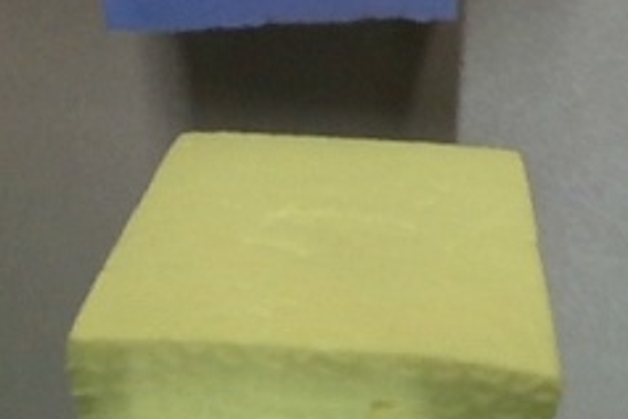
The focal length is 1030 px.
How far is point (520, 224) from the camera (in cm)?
15.7
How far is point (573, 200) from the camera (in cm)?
23.5
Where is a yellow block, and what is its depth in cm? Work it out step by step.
Location: (314, 354)
Endpoints: (80, 413), (552, 413)
Apparent size = 552 − 80 = 472 px
Real size ≈ 5.8 cm
Depth = focal length × real size ÷ apparent size = 1030 × 5.8 ÷ 472 = 12.7 cm
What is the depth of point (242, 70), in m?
0.23
